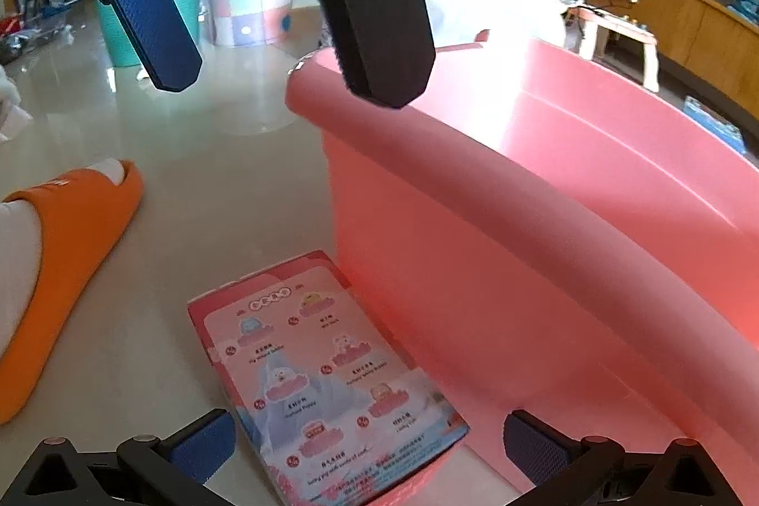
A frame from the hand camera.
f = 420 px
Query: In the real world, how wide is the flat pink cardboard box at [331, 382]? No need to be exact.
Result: Around 0.06 metres.
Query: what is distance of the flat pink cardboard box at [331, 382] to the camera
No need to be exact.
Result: Around 0.15 metres.
